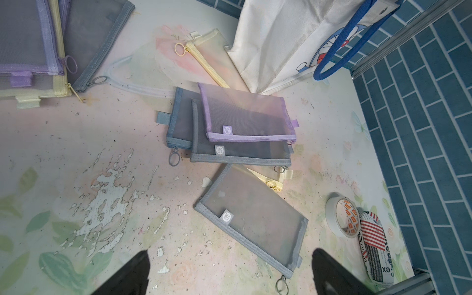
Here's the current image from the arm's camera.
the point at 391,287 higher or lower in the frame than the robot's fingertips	lower
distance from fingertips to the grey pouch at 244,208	23 cm
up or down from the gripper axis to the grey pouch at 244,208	down
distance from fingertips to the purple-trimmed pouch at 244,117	30 cm
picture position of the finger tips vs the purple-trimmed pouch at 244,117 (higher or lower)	lower
